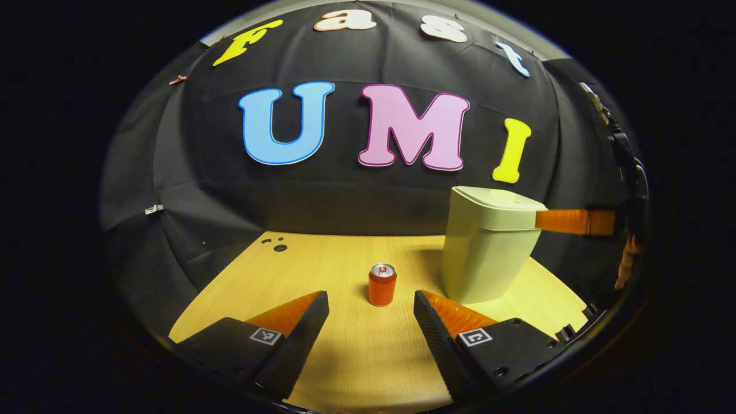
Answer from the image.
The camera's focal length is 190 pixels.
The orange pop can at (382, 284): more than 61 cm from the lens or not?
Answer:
nope
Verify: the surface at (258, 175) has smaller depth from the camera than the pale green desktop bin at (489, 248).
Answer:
nope
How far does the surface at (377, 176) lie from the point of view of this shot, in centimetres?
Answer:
About 58.7 cm from the camera.
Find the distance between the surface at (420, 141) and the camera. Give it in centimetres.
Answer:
Depth: 52.3 cm.
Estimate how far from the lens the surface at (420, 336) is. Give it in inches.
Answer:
I'd estimate 11.5 in.
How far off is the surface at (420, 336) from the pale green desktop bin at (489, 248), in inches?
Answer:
9.7 in or so.
